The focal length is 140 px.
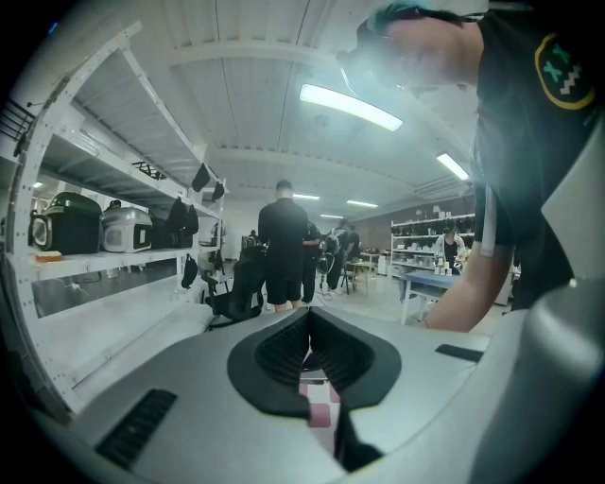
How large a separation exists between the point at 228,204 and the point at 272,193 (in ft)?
5.58

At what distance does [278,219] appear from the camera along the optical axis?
1.28 metres

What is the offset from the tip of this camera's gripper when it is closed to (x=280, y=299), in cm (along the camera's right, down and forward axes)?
(-24.6, 54.4, 126.0)

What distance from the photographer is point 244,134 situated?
1.99m

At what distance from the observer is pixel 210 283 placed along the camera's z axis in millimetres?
1224

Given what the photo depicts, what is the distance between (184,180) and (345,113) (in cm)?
230.7

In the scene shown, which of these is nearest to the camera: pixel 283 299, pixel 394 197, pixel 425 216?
pixel 283 299

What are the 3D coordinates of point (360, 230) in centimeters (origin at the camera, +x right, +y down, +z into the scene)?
(237.4, -41.9, 572.2)

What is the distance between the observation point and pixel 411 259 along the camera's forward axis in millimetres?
3836

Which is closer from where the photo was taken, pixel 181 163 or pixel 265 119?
pixel 181 163

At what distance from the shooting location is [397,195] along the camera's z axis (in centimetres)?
407.1

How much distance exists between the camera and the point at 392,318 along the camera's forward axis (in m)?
2.01

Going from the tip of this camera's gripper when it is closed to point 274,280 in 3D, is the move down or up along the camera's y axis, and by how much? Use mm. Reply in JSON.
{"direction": "down", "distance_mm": 338}

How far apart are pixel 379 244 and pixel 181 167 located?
575.8 cm

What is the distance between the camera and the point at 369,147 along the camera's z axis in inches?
87.48

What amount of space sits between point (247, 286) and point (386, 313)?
2385mm

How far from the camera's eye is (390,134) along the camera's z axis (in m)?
1.76

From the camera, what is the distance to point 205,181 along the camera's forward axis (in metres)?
1.14

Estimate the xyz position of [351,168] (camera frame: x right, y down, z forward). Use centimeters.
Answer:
(108.9, -164.9, 299.8)

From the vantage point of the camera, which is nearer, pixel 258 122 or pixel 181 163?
pixel 181 163

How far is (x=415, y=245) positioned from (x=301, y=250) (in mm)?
4087

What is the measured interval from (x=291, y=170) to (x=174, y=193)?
287.4 centimetres

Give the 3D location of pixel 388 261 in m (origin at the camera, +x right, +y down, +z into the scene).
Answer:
(3.151, 0.788, 4.802)

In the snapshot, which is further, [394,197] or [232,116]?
[394,197]

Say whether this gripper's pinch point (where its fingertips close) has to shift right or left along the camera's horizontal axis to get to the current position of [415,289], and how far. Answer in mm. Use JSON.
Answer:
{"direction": "right", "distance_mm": 1455}

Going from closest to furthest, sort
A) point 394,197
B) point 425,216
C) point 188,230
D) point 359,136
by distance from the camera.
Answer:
point 188,230
point 359,136
point 425,216
point 394,197

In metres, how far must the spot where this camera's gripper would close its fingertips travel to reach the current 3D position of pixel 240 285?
1.29
